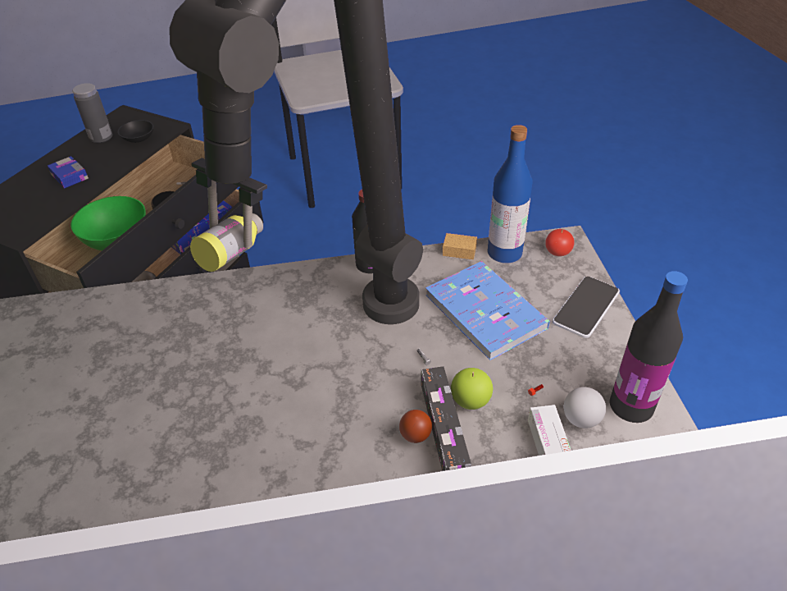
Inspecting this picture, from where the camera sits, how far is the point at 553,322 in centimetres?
135.5

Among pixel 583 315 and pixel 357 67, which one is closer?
pixel 357 67

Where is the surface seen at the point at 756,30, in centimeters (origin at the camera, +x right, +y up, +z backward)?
(200.0, 145.8, -384.8)

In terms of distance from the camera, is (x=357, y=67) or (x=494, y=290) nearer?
(x=357, y=67)

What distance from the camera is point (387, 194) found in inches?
45.89

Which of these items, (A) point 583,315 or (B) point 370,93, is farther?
(A) point 583,315

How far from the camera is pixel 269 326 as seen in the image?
1.373 m

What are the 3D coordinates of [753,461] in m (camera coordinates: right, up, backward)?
(0.339, -0.156, -0.658)

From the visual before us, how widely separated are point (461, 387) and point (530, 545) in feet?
1.603

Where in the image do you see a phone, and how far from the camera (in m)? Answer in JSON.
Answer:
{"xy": [585, 307], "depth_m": 1.378}

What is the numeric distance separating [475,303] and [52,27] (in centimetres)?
303.3

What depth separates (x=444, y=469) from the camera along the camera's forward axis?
3.606 feet

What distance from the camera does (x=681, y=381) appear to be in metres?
2.200

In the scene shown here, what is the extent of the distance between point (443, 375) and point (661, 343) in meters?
0.363

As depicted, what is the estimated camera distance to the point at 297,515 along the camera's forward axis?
58.9 centimetres

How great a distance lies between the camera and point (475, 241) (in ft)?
4.910

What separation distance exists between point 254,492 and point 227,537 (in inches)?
21.11

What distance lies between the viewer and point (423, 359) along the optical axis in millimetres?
1294
